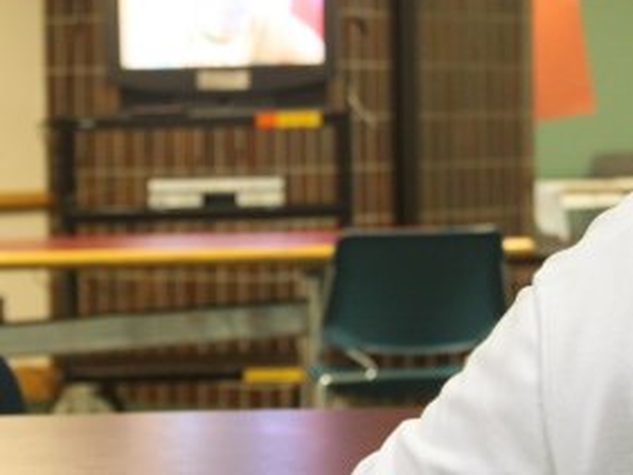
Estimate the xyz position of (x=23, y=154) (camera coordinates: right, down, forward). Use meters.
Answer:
(-1.16, -0.33, 7.31)

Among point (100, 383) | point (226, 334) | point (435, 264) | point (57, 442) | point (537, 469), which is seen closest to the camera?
point (537, 469)

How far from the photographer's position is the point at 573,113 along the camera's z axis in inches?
277

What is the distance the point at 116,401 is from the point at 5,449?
443 cm

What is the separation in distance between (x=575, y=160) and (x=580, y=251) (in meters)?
6.22

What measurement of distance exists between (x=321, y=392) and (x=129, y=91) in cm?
183

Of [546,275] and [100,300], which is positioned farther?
[100,300]

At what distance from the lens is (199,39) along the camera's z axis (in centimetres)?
592

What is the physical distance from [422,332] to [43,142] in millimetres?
3214

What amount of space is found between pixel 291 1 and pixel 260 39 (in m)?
0.16

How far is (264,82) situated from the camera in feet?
19.3

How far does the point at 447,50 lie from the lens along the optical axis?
23.2 feet

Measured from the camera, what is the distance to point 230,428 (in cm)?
187

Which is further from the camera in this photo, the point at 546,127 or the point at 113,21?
the point at 546,127

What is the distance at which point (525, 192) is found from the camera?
23.5ft

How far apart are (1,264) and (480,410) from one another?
3.54 metres

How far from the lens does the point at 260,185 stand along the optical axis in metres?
5.73

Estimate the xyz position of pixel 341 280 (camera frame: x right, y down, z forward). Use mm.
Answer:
(58, 101, 4408)

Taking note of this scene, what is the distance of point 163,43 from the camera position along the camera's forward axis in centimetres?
594

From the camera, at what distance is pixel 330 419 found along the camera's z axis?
192 centimetres

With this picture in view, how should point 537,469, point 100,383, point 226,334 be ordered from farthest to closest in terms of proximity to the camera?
1. point 100,383
2. point 226,334
3. point 537,469

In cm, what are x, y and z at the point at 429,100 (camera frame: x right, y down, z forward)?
(42, -52, 706)

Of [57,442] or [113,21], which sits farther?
[113,21]
